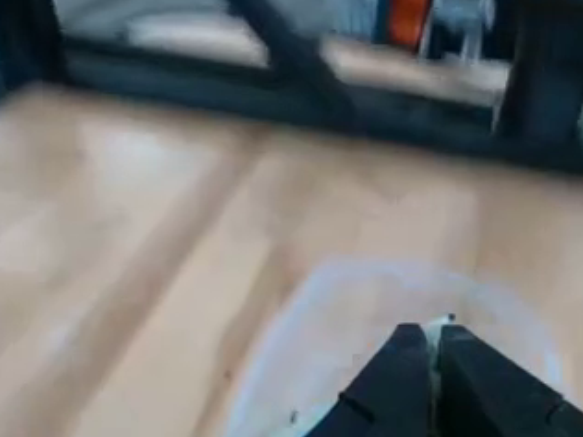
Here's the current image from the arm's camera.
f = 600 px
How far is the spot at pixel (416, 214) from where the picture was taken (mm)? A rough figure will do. 339 mm
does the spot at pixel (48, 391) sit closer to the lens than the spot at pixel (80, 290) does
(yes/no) yes
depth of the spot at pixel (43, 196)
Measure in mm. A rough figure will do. 348 mm
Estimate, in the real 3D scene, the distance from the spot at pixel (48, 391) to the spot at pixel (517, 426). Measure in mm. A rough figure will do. 213 mm
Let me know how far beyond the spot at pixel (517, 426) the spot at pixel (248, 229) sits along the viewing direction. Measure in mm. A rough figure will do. 261 mm
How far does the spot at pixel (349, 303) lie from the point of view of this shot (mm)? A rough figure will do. 276 mm
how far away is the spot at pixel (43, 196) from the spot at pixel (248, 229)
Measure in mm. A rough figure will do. 116 mm
